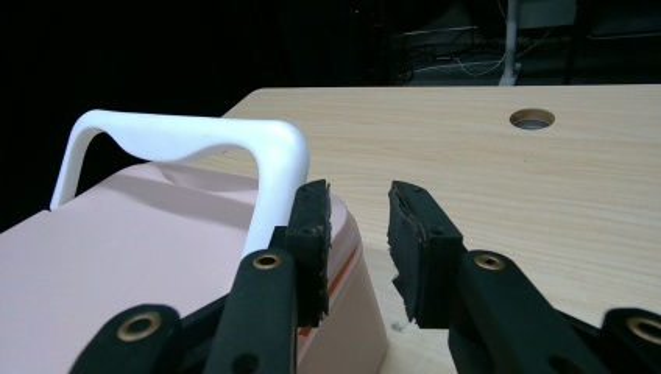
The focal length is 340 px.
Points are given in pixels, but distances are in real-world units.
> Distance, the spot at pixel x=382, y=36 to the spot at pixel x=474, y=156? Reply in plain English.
The spot at pixel x=382, y=36 and the spot at pixel x=474, y=156 are 175.2 cm apart.
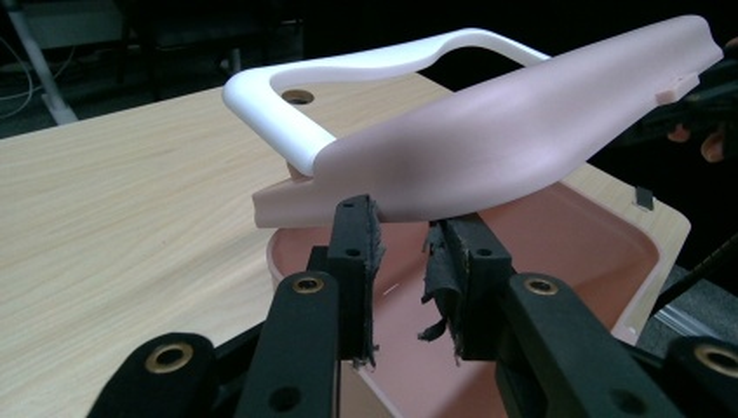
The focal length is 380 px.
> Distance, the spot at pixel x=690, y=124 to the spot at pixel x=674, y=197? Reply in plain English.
The spot at pixel x=690, y=124 and the spot at pixel x=674, y=197 are 98.4 cm apart.
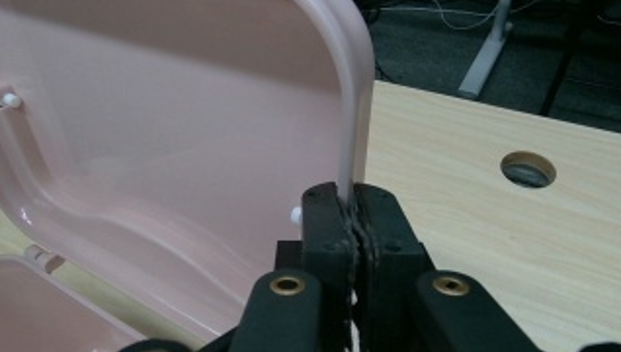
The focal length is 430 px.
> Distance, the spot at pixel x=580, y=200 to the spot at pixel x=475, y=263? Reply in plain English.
The spot at pixel x=580, y=200 and the spot at pixel x=475, y=263 are 12.2 cm apart.
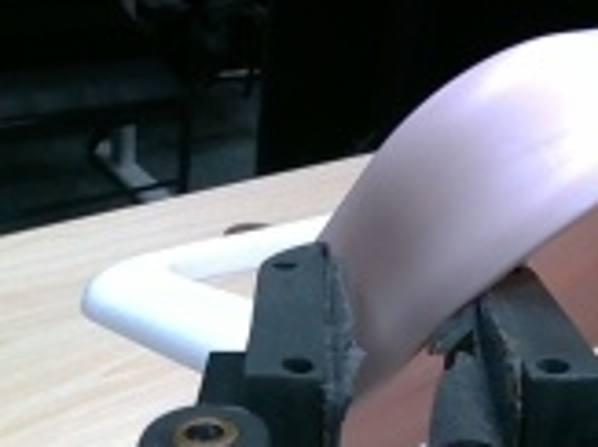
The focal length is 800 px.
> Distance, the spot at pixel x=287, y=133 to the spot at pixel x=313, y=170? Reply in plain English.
The spot at pixel x=287, y=133 and the spot at pixel x=313, y=170 are 116.7 cm apart.
